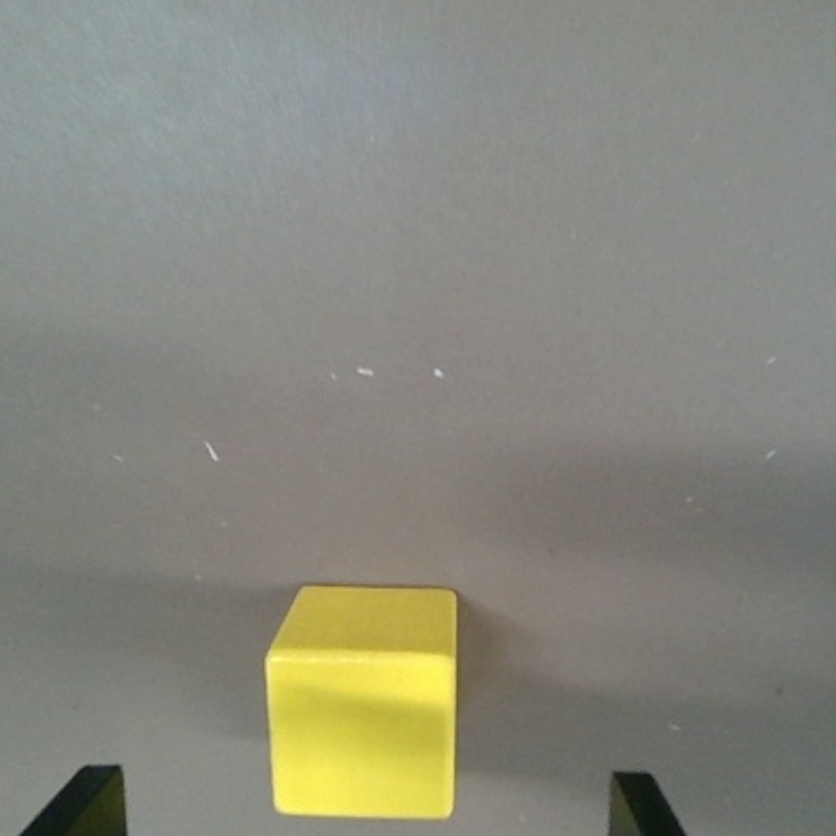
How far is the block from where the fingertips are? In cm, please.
The gap from the gripper tips to the block is around 5.8 cm.
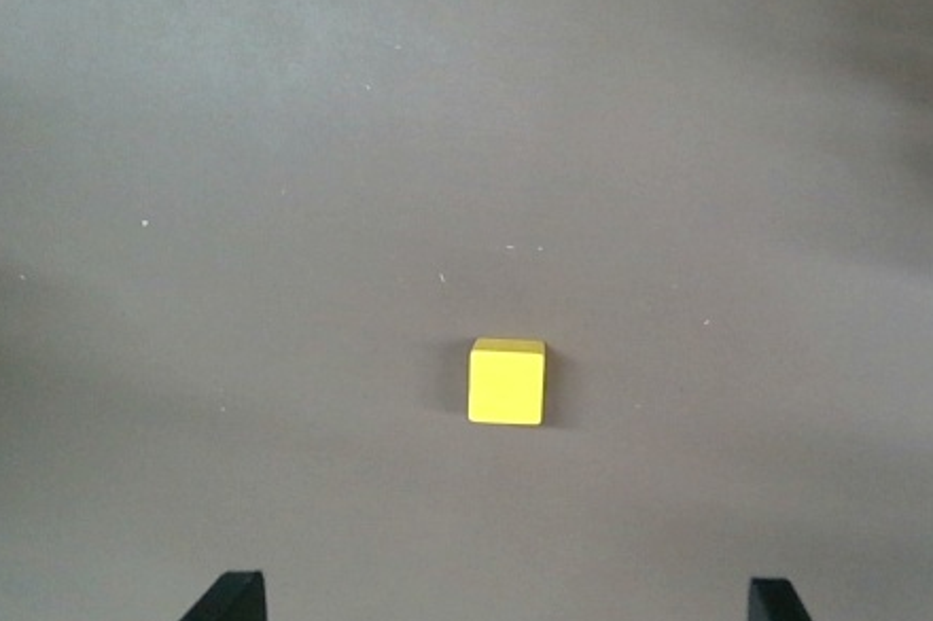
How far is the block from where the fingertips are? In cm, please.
The gap from the gripper tips to the block is around 39.4 cm.
